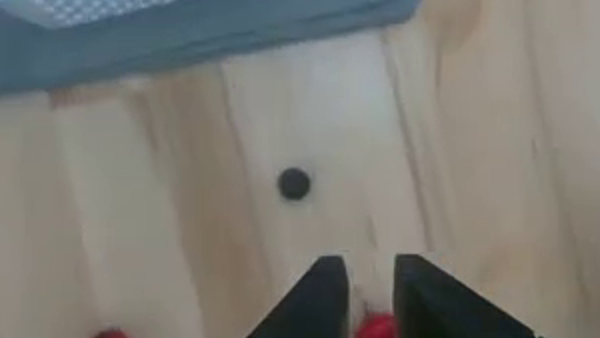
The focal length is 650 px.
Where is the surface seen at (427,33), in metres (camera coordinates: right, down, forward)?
(0.062, -0.066, 0.314)

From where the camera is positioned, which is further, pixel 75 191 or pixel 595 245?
pixel 595 245

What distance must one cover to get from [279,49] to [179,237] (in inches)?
3.92

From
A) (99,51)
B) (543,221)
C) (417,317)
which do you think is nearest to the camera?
(417,317)

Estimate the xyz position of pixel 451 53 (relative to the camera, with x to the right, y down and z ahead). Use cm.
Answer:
(7.4, -5.7, 31.5)

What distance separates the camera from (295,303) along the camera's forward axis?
0.280 feet

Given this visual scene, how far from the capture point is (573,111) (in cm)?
32.0

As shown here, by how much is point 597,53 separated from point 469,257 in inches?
4.78

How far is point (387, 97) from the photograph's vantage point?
0.311 metres

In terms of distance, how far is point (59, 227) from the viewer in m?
0.295

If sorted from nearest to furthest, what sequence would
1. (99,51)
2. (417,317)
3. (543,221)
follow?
(417,317) < (99,51) < (543,221)

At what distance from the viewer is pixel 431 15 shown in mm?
315

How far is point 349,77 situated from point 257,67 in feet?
0.144

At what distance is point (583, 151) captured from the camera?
0.320 meters

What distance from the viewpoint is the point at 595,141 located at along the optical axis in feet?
1.052

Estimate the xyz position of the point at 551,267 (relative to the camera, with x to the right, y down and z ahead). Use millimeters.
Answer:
(124, 48, 317)

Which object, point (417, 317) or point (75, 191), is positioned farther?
point (75, 191)

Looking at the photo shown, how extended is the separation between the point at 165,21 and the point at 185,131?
5.1 centimetres

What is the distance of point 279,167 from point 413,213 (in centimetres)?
6.8

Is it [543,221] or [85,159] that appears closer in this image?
[85,159]

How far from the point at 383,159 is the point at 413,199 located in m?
0.024

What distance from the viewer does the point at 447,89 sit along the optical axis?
1.031 feet

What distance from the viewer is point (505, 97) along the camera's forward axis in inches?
12.48
